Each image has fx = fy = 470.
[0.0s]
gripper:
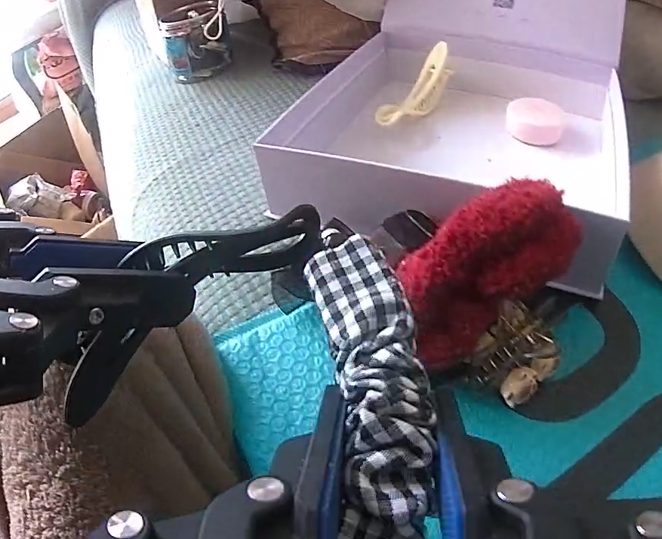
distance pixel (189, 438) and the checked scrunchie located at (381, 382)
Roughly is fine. 13cm
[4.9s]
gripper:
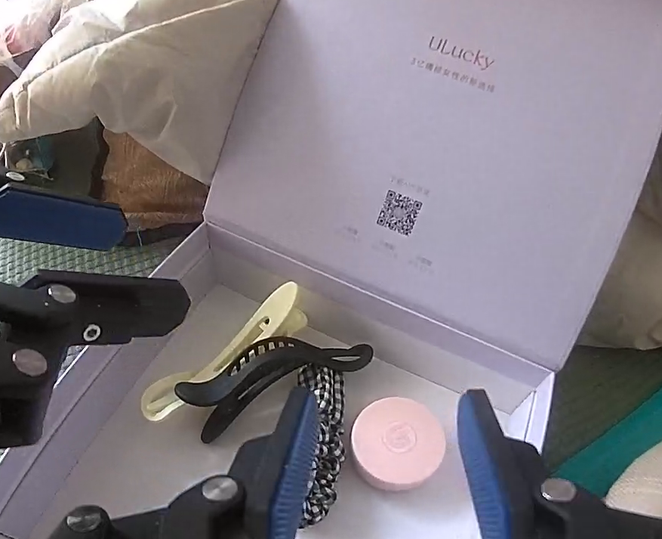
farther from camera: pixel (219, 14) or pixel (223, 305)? pixel (223, 305)
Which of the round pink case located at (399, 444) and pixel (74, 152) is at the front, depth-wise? the round pink case located at (399, 444)
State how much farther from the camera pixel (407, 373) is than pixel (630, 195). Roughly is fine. 8cm
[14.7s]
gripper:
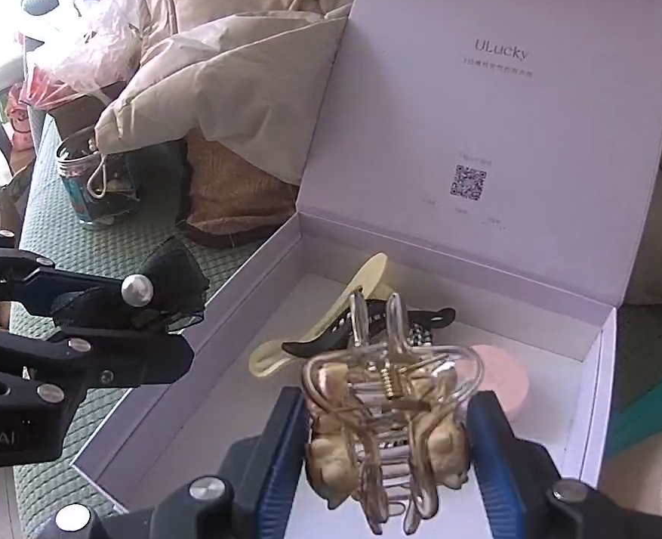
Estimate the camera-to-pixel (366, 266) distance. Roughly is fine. 30cm
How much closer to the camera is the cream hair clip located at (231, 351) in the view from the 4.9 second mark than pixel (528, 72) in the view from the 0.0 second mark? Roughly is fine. 11cm
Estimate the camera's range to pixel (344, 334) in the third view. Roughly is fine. 27cm
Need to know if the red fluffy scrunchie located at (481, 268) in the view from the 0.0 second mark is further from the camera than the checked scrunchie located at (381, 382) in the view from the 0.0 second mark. yes
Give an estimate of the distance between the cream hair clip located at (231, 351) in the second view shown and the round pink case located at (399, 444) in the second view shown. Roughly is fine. 11cm
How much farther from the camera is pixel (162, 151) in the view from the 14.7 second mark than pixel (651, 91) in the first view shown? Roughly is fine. 13cm
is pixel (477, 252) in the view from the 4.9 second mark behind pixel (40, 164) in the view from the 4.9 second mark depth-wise no
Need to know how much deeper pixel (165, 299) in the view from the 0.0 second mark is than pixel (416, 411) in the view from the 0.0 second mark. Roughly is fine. 4cm
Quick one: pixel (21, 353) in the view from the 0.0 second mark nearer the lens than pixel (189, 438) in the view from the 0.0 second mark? yes
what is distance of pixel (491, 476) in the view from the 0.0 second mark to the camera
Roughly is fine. 8cm
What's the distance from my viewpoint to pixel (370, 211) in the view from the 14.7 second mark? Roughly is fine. 30cm
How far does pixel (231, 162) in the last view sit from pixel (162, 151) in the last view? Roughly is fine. 18cm
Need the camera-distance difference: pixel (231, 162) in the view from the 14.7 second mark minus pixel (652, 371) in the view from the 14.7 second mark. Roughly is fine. 12cm
